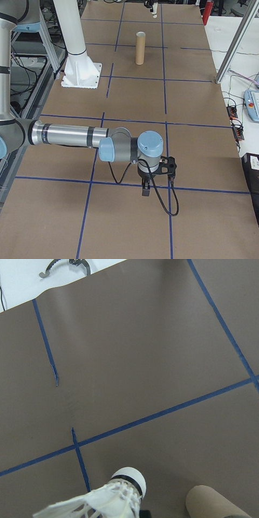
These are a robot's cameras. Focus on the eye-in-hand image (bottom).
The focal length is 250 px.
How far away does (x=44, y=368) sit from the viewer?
601 mm

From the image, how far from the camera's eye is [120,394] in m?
0.559

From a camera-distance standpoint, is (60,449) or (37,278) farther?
(37,278)

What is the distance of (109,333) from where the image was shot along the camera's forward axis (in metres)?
0.599

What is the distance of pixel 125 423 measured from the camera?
54.2 centimetres

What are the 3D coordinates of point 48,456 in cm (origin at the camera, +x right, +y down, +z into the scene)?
(-17.7, 15.0, 54.9)

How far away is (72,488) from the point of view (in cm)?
52.6

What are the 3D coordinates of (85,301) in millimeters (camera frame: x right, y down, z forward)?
(-110, -214, 629)

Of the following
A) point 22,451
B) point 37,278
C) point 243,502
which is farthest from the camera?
point 37,278

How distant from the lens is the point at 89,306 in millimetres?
624

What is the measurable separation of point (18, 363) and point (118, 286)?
1.021 feet

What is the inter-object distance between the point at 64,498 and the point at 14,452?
15.6cm

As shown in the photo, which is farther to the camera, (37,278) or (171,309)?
(37,278)

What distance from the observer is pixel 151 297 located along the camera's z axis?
23.78 inches

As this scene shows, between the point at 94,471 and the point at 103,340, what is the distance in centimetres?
29.4

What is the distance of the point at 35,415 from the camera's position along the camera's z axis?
22.68 inches

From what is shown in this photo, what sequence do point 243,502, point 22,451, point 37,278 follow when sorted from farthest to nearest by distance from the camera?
point 37,278 > point 22,451 > point 243,502

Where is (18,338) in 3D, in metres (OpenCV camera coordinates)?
(-0.281, -0.127, 0.632)

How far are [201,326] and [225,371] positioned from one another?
0.113 meters

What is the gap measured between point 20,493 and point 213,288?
627 mm

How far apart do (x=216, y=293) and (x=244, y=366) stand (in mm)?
178

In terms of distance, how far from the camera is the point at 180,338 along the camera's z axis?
0.570m

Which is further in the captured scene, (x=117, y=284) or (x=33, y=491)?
(x=117, y=284)
